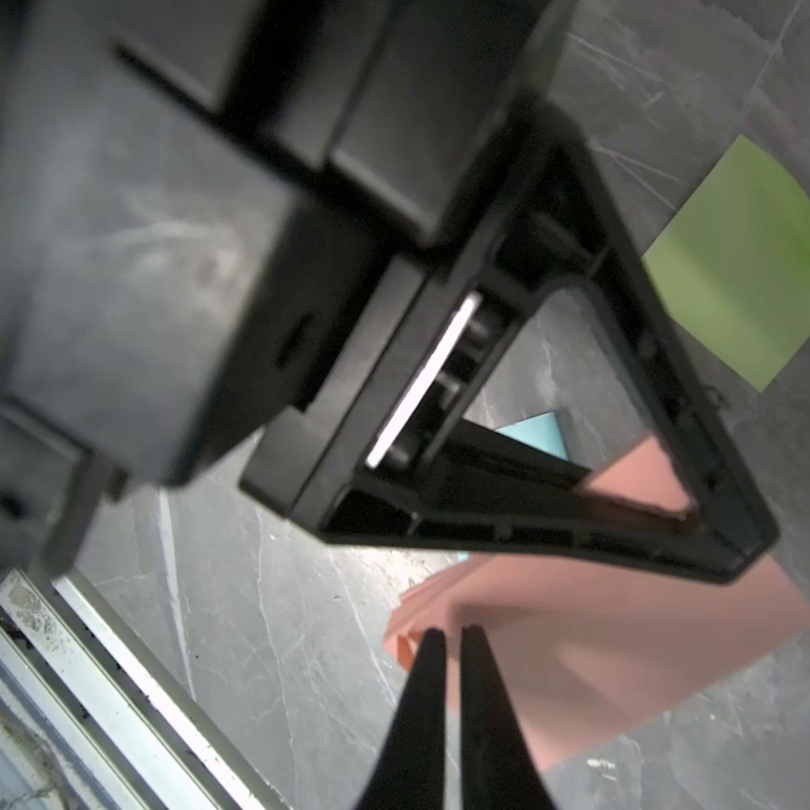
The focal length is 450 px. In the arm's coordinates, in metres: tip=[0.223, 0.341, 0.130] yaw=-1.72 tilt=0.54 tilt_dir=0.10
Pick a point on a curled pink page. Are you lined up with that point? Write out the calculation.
Curled pink page: at (610, 642)
Spot straight below the gripper: (479, 526)
Gap right in the image ~ 0.035 m
Gap up in the image ~ 0.003 m
Image right, in the arm's axes = (cos(yaw), sin(yaw)) = (cos(-1.72), sin(-1.72)) = (-0.149, -0.989)
Image up, in the arm's axes = (-sin(yaw), cos(yaw)) = (0.989, -0.149)
Move = gap right * image right + gap up * image up = 0.035 * (-0.149, -0.989) + 0.003 * (0.989, -0.149) = (-0.002, -0.035) m
New position = tip + move = (0.223, 0.341) + (-0.002, -0.035) = (0.221, 0.306) m
Distance to move = sqrt((-0.002)**2 + (-0.035)**2) = 0.035 m
Lined up (within 0.02 m)? 0.035 >= 0.02, so no
